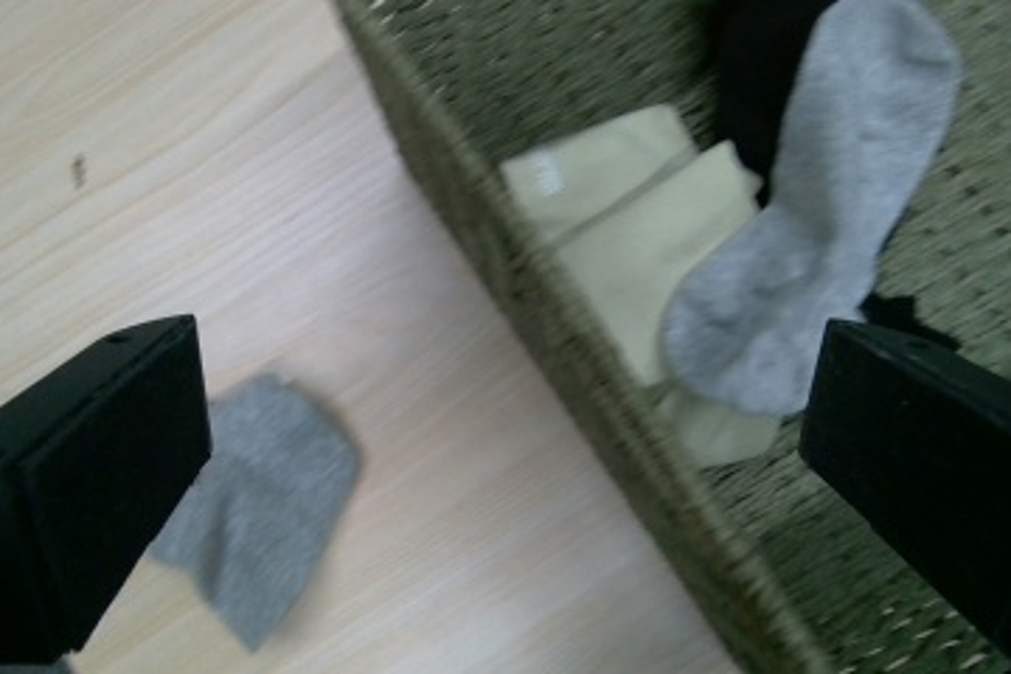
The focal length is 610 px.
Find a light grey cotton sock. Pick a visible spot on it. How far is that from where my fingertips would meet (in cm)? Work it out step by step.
Where the fingertips would meet: at (517, 348), depth ≈ 11.2 cm
Light grey cotton sock: at (245, 532), depth ≈ 23.6 cm
Ahead = object depth - fingertip depth = 23.6 - 11.2 = 12.4 cm
Right of the fingertips ≈ -9.4 cm
Down from the fingertips ≈ 7.4 cm
Total distance = sqrt(ahead^2 + right^2 + down^2) = sqrt(12.4^2 + (-9.4)^2 + 7.4^2) = 17.2 cm
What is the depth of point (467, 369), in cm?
25.7
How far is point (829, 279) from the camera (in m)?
0.186
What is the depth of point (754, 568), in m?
0.131
